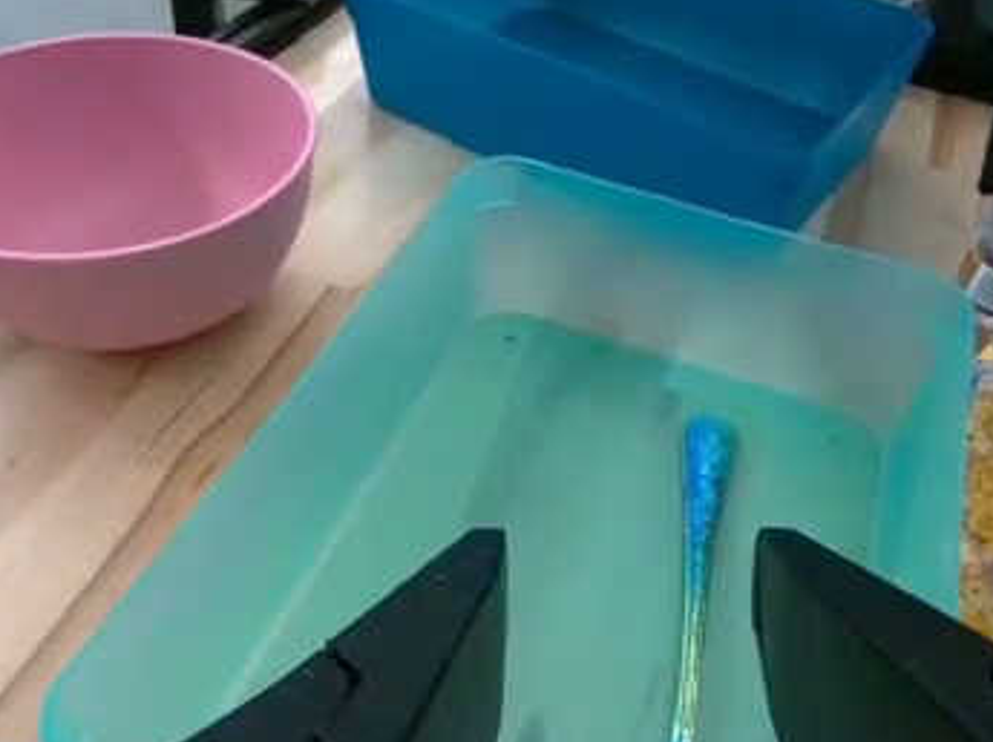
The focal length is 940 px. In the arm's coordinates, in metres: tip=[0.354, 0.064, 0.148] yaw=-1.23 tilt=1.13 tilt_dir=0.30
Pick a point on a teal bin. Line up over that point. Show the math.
Teal bin: pixel (346, 539)
Where the gripper would land: below the picture
Error right in the picture: about -0.065 m
Error up in the picture: about 0.120 m
Picture right, in the arm's axes = (cos(yaw), sin(yaw)) = (cos(-1.23), sin(-1.23)) = (0.334, -0.942)
Picture up, in the arm's axes = (-sin(yaw), cos(yaw)) = (0.942, 0.334)
Move = error right * picture right + error up * picture up = -0.065 * (0.334, -0.942) + 0.120 * (0.942, 0.334) = (0.091, 0.101) m
New position = tip + move = (0.354, 0.064) + (0.091, 0.101) = (0.445, 0.165) m
Distance to move = sqrt(0.091^2 + 0.101^2) = 0.136 m
Lined up already (within 0.02 m)? 0.136 >= 0.02, so no
